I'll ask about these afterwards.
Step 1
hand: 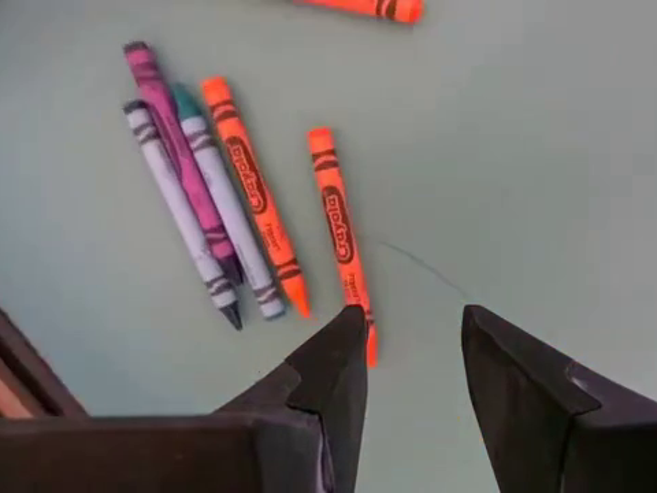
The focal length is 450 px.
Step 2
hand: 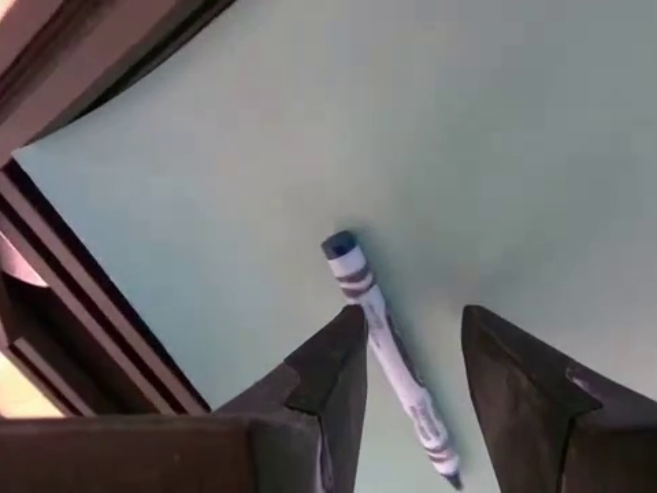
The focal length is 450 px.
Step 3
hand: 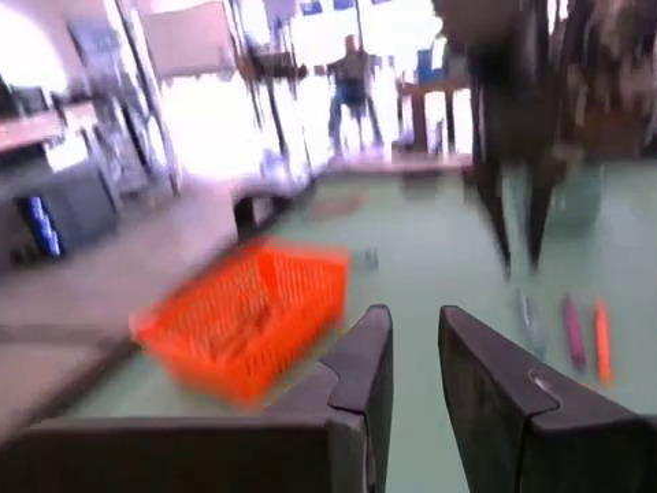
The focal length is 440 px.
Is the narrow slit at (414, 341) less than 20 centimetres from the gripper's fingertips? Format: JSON {"result": false}
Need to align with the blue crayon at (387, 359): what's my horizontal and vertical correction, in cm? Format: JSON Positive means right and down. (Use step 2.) {"right_cm": -0.6, "down_cm": 1.0}
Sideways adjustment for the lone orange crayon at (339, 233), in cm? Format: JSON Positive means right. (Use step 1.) {"right_cm": -2.2}
